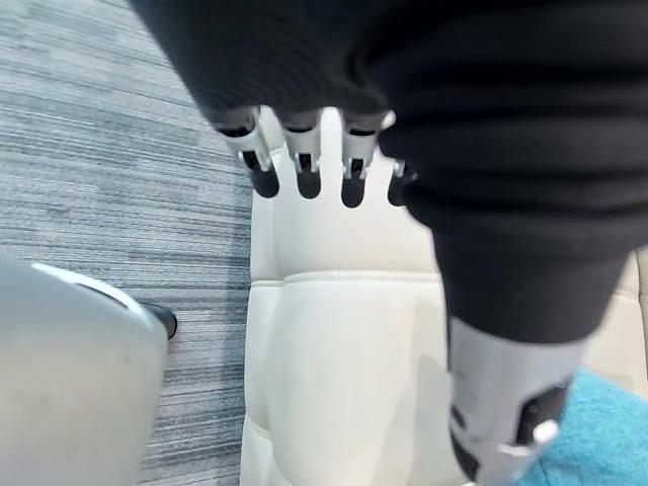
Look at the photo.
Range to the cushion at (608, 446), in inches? 5.9 inches
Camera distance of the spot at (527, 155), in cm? 3.9 centimetres
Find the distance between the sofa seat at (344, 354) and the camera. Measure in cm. 24.0 centimetres
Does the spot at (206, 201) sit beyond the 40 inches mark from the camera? no
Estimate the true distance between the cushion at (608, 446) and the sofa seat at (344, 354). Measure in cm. 15.6 centimetres
